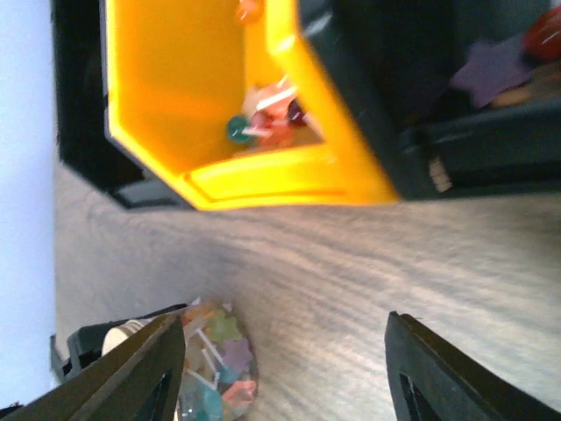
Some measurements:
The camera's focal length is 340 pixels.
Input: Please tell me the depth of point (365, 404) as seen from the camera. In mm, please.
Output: 161 mm
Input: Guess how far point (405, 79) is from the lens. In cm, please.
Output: 9.4 cm
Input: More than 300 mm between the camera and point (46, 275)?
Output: yes
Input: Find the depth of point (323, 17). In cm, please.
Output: 7.2 cm
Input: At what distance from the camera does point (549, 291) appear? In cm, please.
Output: 10.9 cm
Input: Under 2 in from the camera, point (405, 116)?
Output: no
